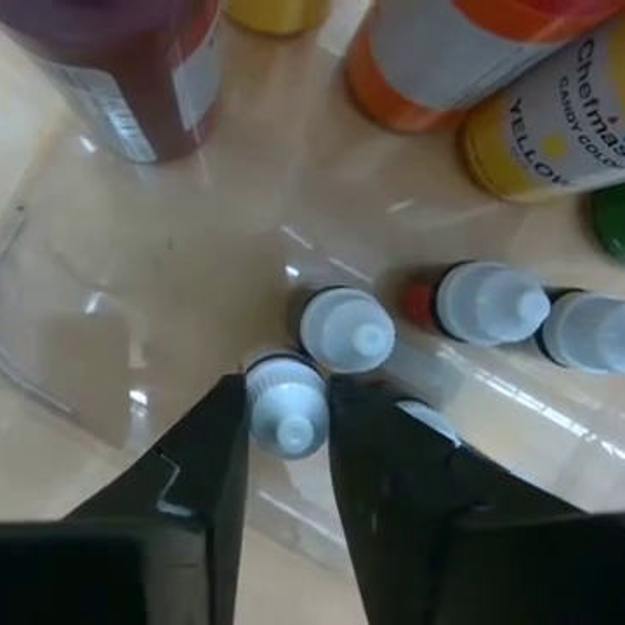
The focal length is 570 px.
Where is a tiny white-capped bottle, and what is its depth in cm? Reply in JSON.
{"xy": [483, 306], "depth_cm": 11.2}
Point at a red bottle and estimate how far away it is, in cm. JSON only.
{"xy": [125, 51], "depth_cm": 7.7}
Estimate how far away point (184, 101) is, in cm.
10.7
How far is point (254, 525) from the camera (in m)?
0.15
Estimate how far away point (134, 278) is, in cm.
15.0
